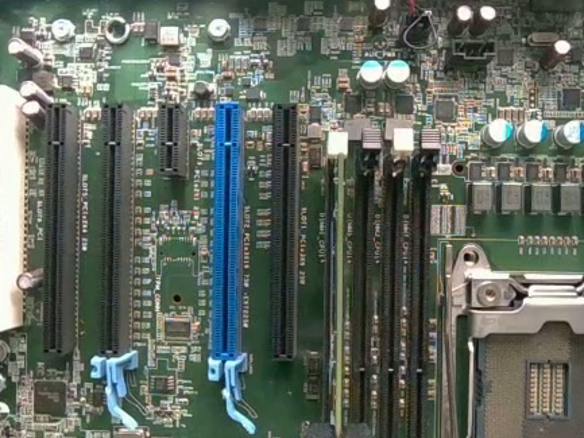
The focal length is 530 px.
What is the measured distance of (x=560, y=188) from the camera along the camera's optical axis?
0.19 m

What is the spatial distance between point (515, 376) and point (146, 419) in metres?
0.14

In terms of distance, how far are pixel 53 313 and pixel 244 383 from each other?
0.07 meters

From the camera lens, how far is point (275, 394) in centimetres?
19.3

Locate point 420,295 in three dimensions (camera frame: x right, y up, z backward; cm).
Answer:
(4.6, -2.8, -19.0)

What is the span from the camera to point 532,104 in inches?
7.55

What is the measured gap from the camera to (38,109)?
7.54 inches

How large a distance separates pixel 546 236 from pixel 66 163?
6.92 inches

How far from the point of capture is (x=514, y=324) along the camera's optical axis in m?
0.18

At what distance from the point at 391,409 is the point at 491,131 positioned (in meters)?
0.10

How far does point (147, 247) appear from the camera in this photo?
7.80 inches

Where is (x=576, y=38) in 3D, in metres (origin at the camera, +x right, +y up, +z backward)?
(0.105, 0.066, -0.192)

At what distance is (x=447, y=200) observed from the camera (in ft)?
0.63

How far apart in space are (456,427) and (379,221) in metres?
0.08

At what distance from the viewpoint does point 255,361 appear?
0.19 metres

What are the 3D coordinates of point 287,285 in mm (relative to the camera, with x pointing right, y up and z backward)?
(-1, -24, -190)

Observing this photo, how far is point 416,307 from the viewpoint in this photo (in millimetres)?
189
